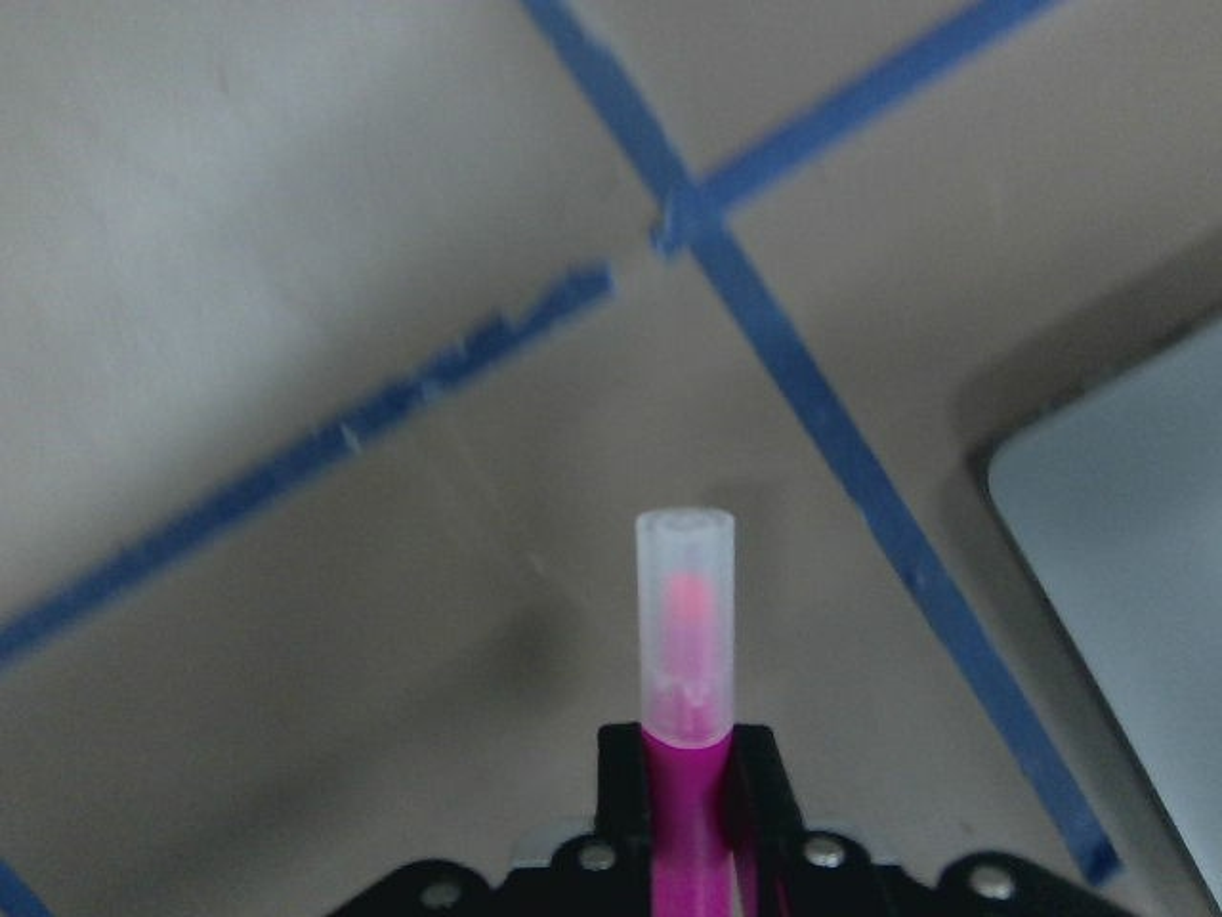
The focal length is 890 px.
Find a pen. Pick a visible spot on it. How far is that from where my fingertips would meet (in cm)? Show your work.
Where the fingertips would meet: pixel (684, 779), depth ≈ 16.0 cm
Pen: pixel (684, 545), depth ≈ 14.4 cm
Ahead = object depth − fingertip depth = 14.4 − 16.0 = -1.6 cm
Right of the fingertips ≈ -0.1 cm
Down from the fingertips ≈ -4.4 cm
Distance = √(ahead² + right² + down²) = √((-1.6)² + (-0.1)² + (-4.4)²) = 4.7 cm
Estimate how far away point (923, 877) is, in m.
0.103
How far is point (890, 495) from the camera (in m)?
0.206
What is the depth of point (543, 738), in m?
0.220
